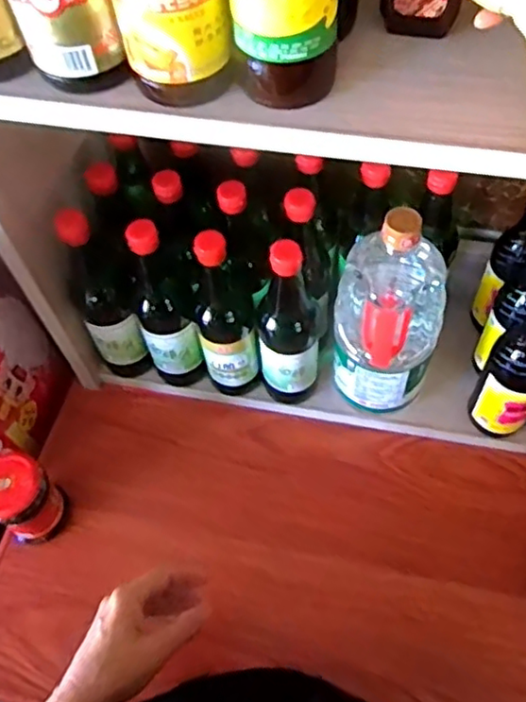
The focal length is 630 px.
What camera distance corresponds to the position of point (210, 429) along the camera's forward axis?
80.6cm

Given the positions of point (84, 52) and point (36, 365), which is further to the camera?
point (36, 365)

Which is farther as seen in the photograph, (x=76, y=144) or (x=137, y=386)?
(x=137, y=386)

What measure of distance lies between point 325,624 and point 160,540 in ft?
0.672

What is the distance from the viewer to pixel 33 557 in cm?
74.4

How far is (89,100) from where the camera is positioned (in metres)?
0.433

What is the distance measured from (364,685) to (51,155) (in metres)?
0.616

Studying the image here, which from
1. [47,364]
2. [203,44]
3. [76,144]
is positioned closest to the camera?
[203,44]

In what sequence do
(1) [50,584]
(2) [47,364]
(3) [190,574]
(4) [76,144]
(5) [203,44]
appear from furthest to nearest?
(2) [47,364]
(1) [50,584]
(4) [76,144]
(3) [190,574]
(5) [203,44]

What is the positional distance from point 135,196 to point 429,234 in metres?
0.337

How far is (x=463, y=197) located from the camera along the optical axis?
745 millimetres

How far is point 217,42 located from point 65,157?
0.314 m

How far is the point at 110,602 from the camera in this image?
21.30 inches

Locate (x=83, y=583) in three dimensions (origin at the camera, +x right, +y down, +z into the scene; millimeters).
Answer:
(-198, 256, 736)

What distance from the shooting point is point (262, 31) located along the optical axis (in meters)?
0.360

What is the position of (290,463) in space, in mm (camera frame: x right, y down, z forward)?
(34, 134, 773)

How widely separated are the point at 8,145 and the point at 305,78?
282mm

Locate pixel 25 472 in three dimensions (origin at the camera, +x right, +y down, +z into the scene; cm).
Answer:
(-24.0, 12.2, 66.8)

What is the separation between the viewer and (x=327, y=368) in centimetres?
79.2

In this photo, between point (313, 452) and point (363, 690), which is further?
point (313, 452)

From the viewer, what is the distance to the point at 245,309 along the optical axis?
67.6 centimetres

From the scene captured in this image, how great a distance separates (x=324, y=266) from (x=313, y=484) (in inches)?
10.17

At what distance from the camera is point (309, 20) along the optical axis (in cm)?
35.7
